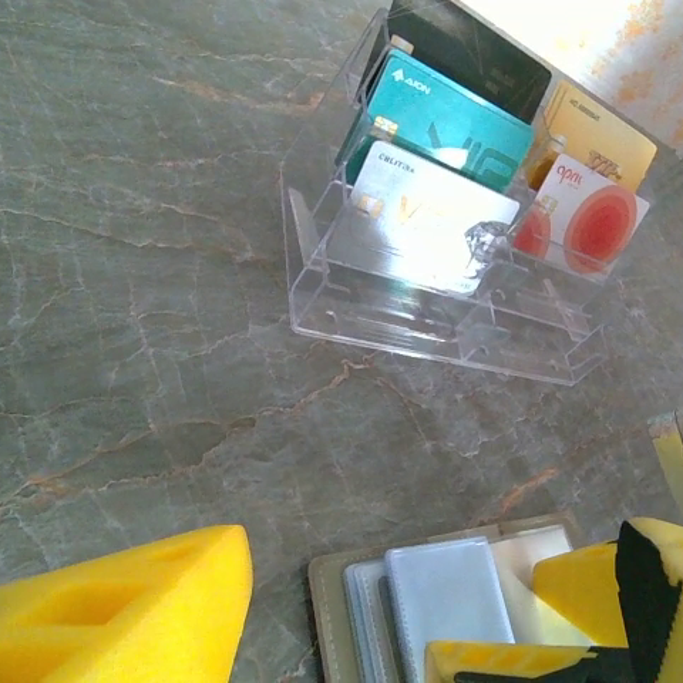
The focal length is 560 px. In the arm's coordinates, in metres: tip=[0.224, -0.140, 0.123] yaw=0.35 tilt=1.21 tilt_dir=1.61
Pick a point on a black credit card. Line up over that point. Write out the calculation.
Black credit card: at (451, 41)
Where the gripper would land: (195, 641)
Gap right in the picture ~ 0.021 m
Gap up in the picture ~ 0.223 m
Picture right, in the arm's axes = (cos(yaw), sin(yaw)) = (cos(0.35), sin(0.35)) = (0.939, 0.343)
Picture up, in the arm's axes = (-sin(yaw), cos(yaw)) = (-0.343, 0.939)
Move = gap right * picture right + gap up * picture up = 0.021 * (0.939, 0.343) + 0.223 * (-0.343, 0.939) = (-0.057, 0.217) m
Target = tip + move = (0.224, -0.140) + (-0.057, 0.217) = (0.167, 0.077) m
Distance to move = sqrt((-0.057)**2 + 0.217**2) = 0.224 m
Lined up before the move (within 0.02 m)? 0.224 >= 0.02, so no
